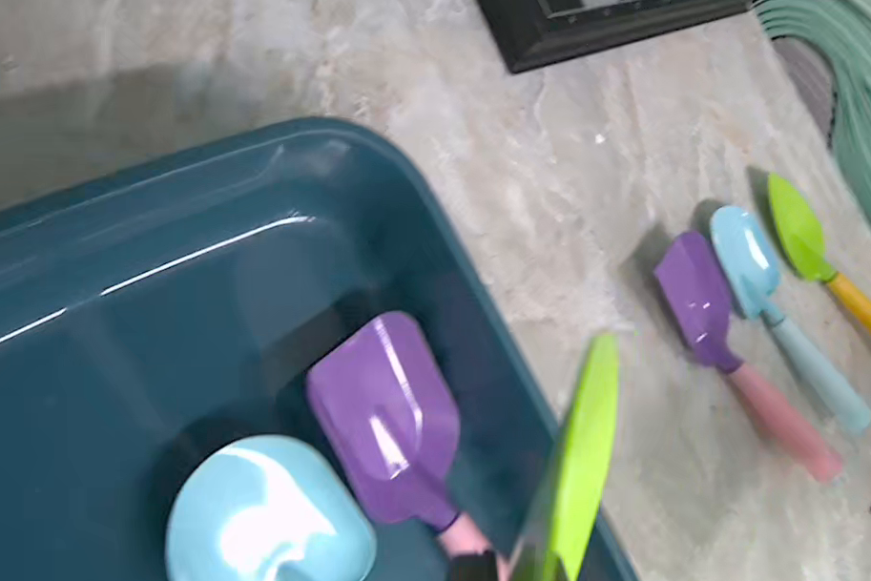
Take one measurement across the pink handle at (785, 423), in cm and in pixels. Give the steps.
Physical size ~ 10.5 cm
Endpoints: (735, 370), (835, 476)
Size in pixels = sqrt((835 - 735)**2 + (476 - 370)**2) = 146 px
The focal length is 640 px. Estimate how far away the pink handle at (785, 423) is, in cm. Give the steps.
Distance = focal length * physical size / size in pixels = 640 * 10.5 / 146 = 46.0 cm
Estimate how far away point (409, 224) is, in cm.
31.2
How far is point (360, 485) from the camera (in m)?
0.294
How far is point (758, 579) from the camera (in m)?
0.428
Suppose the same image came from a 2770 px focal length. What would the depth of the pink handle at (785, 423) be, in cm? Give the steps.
Distance = focal length * physical size / size in pixels = 2770 * 10.5 / 146 = 199.2 cm
